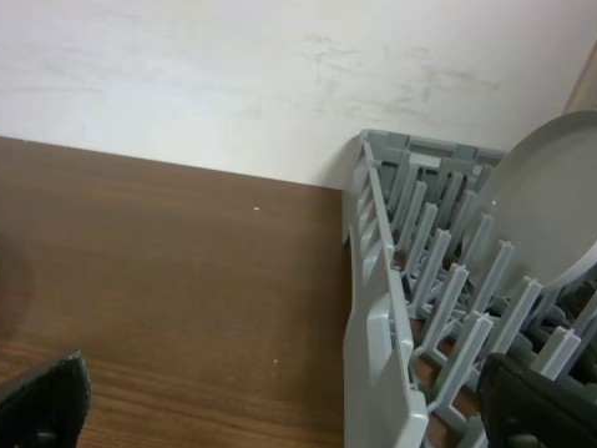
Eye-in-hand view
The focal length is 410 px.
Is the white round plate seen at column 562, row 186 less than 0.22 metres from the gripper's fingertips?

no

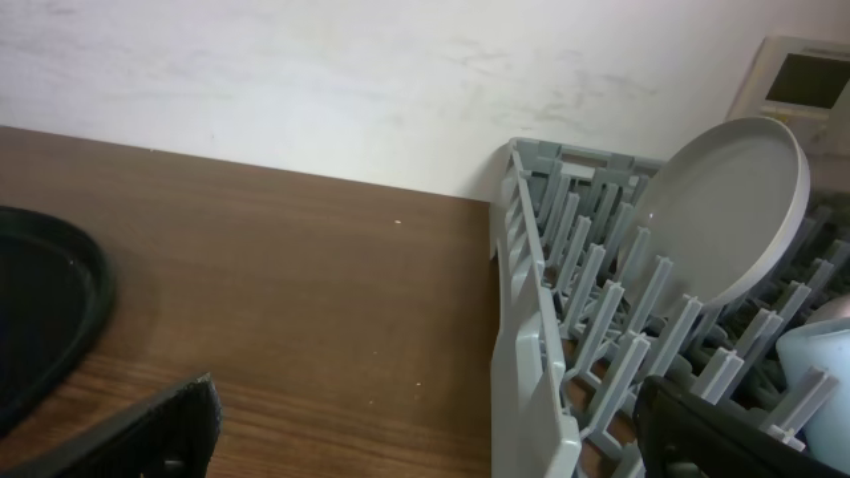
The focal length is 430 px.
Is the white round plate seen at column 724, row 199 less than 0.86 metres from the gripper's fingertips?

yes

